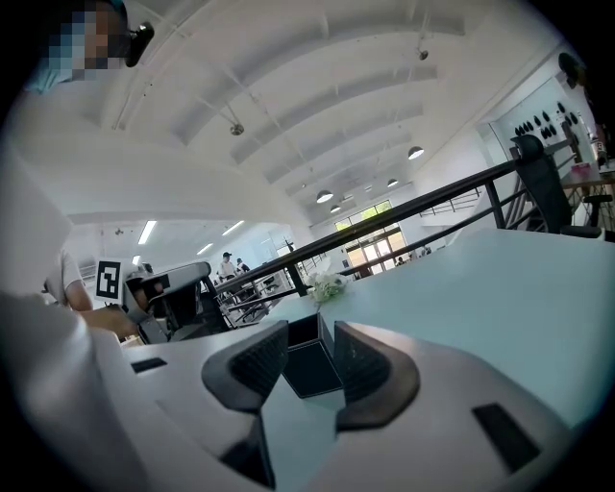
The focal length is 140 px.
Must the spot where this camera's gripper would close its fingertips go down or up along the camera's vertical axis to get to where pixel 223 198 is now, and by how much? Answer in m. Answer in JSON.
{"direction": "up", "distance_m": 1.151}

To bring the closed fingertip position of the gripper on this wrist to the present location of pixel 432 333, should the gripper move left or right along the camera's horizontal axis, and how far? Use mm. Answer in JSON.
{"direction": "right", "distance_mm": 262}

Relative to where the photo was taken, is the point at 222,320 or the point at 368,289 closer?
the point at 368,289

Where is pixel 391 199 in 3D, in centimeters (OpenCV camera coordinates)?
(381.7, -226.9, 605.9)

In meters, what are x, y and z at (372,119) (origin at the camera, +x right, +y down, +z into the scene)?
(1.891, -3.868, 3.324)

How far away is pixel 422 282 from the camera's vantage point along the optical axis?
1.415 feet

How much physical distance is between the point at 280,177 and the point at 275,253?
2.815m

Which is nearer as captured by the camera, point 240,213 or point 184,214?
point 184,214

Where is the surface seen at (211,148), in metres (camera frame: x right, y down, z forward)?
(-2.066, -2.115, 2.383)

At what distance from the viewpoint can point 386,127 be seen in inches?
145.62

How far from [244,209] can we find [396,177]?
627.7 centimetres

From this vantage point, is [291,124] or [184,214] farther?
[291,124]

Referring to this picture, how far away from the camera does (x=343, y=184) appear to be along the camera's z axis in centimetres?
597.7

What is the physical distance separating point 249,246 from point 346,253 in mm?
4808

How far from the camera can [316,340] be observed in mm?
197

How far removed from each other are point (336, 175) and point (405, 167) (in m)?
3.115

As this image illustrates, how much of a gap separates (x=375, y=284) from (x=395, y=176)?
6899mm

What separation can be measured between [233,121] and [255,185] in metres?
2.473

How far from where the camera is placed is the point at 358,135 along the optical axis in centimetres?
370.2

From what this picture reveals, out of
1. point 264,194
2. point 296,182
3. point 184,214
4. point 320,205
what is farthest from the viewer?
point 320,205

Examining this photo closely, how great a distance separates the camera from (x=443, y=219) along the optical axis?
481.0 cm

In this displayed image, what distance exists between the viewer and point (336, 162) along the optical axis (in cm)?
499.4

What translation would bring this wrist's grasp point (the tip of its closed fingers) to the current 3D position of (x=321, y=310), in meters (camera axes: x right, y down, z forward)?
(0.055, 0.200, 0.451)

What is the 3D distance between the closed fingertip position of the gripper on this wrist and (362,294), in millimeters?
519

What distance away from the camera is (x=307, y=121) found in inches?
113.32

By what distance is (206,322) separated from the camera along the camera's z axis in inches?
31.04

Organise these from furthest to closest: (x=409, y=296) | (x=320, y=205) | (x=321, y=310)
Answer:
(x=320, y=205) > (x=321, y=310) > (x=409, y=296)
